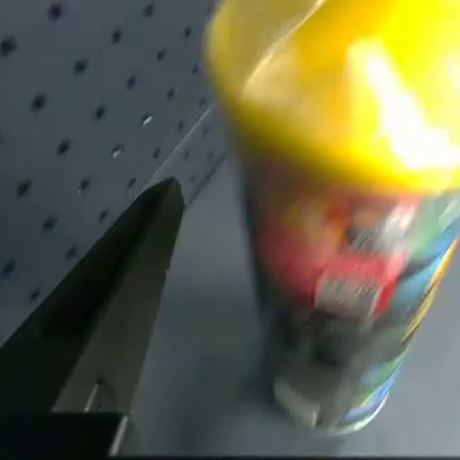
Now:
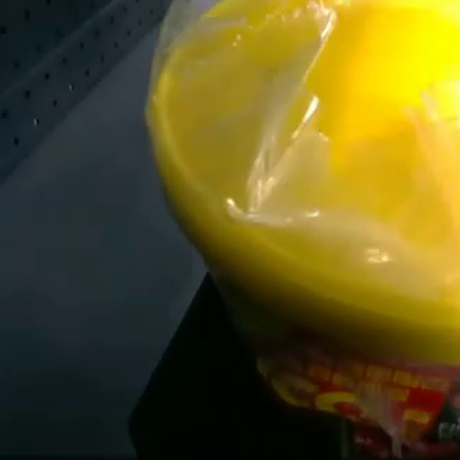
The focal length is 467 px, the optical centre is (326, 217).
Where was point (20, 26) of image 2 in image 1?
hidden
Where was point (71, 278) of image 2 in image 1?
hidden
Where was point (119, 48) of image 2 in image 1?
hidden
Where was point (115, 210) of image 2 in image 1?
hidden
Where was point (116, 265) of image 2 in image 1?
hidden
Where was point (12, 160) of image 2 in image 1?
[219, 154]
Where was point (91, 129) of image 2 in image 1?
hidden
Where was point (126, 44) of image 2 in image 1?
hidden
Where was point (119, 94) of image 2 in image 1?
hidden
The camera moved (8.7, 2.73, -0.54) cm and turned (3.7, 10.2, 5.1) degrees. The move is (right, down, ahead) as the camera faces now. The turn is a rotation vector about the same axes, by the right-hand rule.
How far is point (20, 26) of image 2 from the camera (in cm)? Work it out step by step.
Same point in image 1: hidden, so can't triangulate
Depth ≈ 33.2 cm
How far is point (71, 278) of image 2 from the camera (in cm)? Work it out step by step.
Same point in image 1: hidden, so can't triangulate
Depth ≈ 28.9 cm
